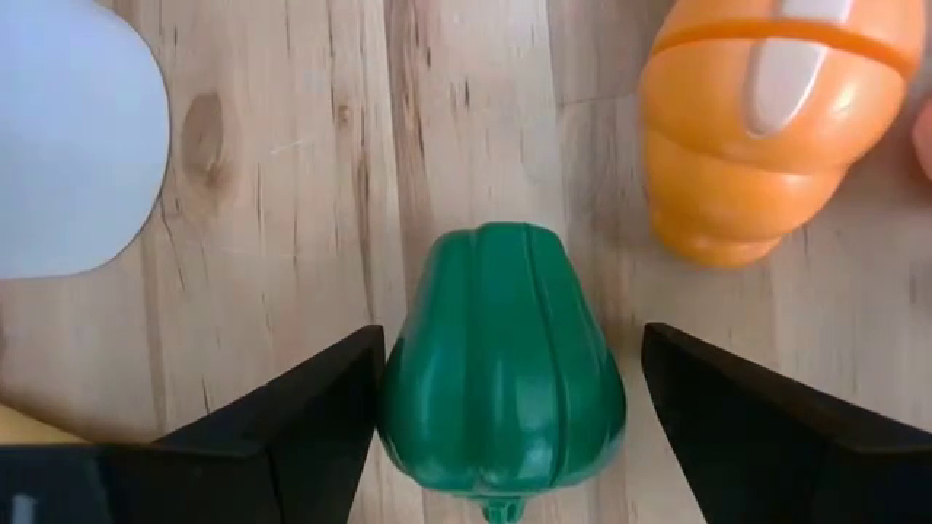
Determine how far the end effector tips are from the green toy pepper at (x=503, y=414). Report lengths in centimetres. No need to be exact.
I'd put it at 3 cm.
